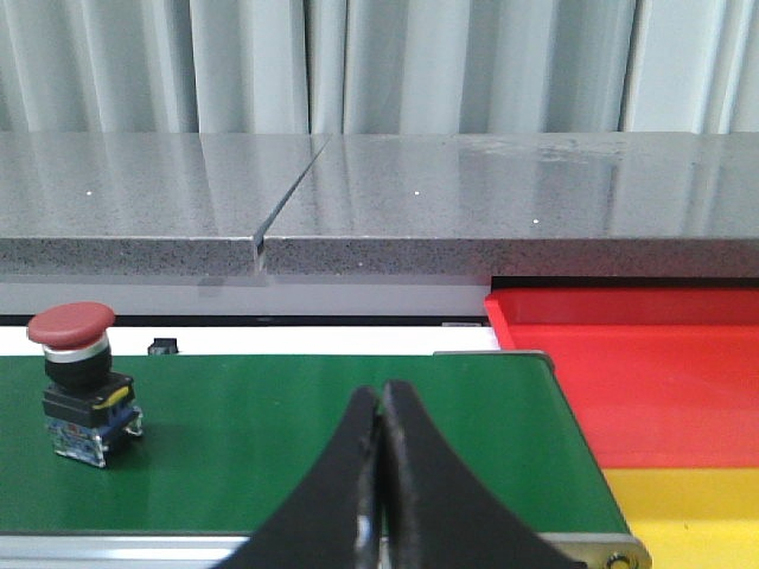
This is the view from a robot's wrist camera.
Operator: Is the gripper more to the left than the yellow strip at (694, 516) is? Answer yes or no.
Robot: yes
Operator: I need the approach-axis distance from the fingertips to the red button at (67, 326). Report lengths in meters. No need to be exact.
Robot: 0.15 meters
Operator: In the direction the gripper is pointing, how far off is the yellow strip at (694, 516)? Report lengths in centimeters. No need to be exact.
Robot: 17 centimeters
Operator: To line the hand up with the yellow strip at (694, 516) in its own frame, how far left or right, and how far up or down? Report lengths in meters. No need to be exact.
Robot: 0.18 meters to the right, then 0.18 meters down
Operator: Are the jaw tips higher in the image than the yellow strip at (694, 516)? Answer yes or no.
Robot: yes
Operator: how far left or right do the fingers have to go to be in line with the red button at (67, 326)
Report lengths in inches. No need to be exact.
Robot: 6 inches to the left
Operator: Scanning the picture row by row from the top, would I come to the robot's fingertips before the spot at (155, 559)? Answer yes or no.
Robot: yes
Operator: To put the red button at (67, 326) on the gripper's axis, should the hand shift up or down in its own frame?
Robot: down
